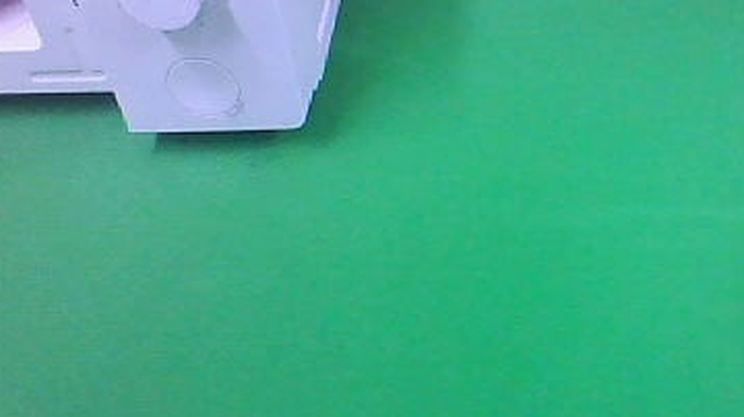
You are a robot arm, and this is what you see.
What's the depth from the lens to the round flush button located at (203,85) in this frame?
0.506 m
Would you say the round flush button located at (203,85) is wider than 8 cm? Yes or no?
No
